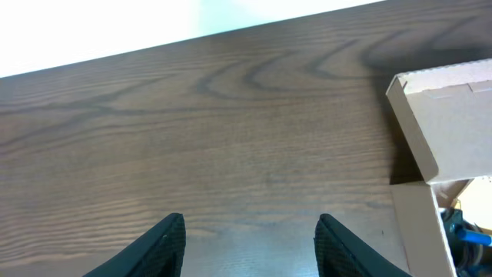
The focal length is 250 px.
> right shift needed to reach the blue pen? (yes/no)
yes
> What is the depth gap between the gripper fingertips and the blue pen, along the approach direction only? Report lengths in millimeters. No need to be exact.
185 millimeters
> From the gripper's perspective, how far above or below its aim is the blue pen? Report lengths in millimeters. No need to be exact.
205 millimeters down
